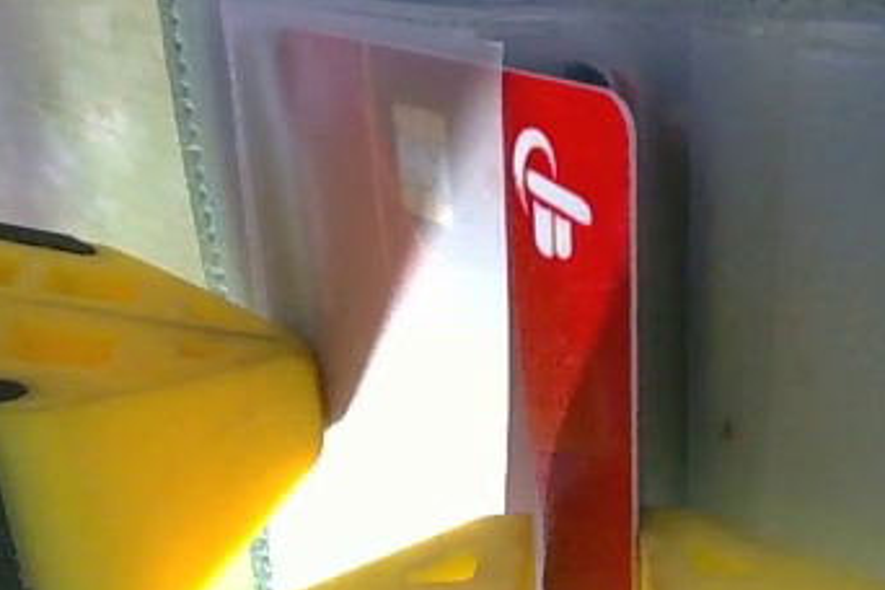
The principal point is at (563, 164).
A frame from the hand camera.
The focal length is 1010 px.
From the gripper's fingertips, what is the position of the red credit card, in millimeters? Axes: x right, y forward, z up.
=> [-1, -10, 26]
